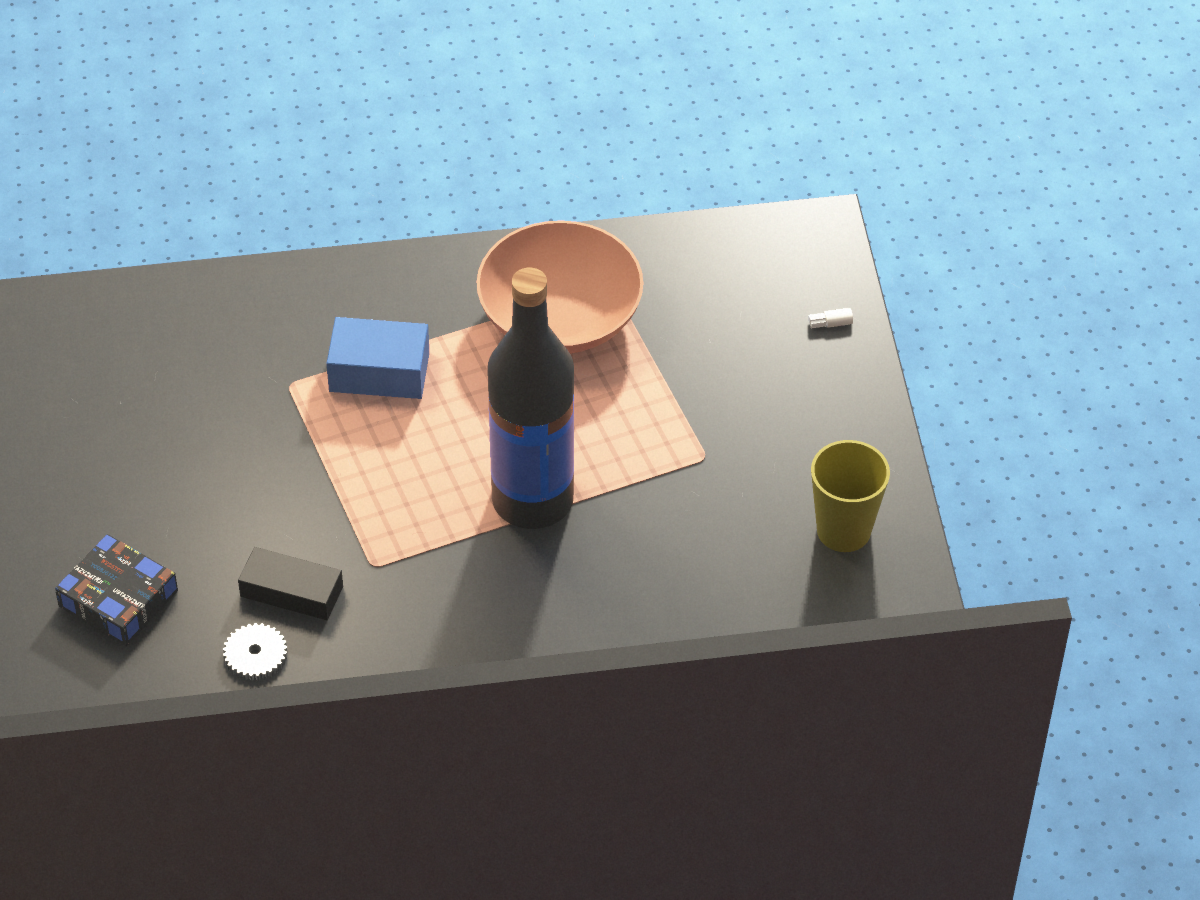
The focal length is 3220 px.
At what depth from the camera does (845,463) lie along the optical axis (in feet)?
9.605

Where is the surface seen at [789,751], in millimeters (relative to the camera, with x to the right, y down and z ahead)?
(155, 247, 2636)

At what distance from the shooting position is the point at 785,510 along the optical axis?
2973 mm

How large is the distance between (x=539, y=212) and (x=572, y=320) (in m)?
0.936

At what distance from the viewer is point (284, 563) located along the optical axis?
9.511 ft

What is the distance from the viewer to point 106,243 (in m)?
3.988

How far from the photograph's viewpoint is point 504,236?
3.181m

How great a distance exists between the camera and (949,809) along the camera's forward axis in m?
2.744

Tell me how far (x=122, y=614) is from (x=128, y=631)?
1.6cm

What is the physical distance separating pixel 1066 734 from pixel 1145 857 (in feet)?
0.564

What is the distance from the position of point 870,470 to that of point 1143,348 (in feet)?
3.494

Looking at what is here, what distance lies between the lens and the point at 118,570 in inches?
113.75

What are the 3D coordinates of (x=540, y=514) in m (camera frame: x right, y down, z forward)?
(-0.054, 0.059, 2.940)

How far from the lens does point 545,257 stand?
3.138 meters

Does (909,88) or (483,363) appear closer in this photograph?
(483,363)

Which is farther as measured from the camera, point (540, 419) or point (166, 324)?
point (166, 324)
